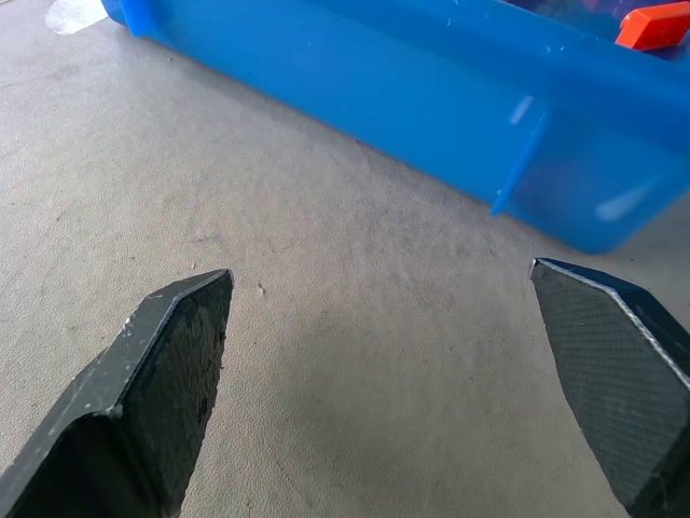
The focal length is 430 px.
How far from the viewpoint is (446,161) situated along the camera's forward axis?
0.423 ft

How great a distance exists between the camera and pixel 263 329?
107 mm

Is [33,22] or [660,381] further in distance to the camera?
[33,22]

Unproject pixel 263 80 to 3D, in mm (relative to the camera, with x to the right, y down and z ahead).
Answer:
(-29, -65, 150)

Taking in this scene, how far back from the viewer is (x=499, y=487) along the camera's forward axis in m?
0.09

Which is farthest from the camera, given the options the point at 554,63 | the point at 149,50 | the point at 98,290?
the point at 149,50

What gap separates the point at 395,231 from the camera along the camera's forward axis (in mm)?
127

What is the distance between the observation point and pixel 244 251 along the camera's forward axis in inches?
4.69

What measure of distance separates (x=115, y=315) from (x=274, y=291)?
1.59 inches

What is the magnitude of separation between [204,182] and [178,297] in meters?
0.07

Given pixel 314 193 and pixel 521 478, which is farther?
pixel 314 193

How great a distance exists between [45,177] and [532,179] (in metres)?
0.14

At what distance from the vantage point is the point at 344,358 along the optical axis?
0.10 m

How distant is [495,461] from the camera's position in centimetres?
9.0

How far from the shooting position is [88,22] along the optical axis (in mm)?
178

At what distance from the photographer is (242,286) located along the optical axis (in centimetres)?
11.4

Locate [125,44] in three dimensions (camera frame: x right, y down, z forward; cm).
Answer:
(-9.1, -9.0, 17.2)

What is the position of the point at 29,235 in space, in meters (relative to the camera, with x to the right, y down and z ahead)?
(-0.090, -0.008, 0.119)

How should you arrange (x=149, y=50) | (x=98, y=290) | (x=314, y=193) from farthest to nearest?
(x=149, y=50)
(x=314, y=193)
(x=98, y=290)

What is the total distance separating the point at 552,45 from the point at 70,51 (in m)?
0.18

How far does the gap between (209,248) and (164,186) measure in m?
0.03

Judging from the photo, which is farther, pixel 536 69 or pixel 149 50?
pixel 149 50

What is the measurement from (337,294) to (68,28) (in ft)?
0.55
